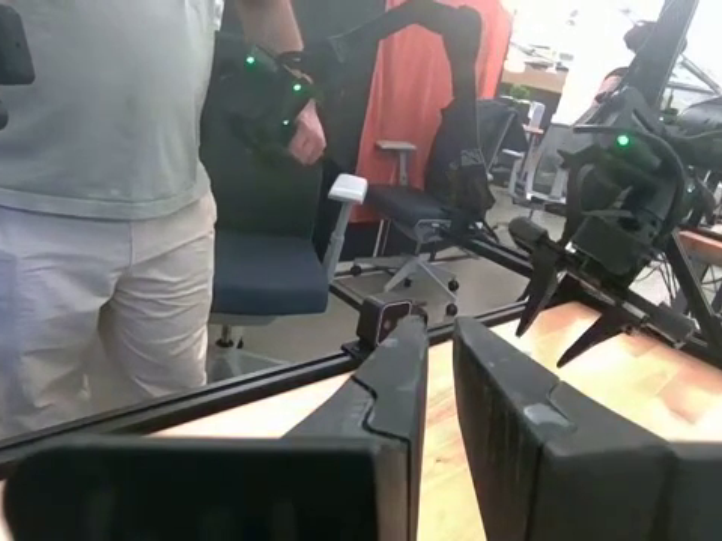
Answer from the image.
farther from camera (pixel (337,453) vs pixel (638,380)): Pixel (638,380).
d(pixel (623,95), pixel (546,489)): 17.5 inches.
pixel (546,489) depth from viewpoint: 2.3 inches.
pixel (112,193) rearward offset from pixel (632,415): 4.5 inches.
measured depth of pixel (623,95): 16.1 inches.
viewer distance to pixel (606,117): 15.9 inches.
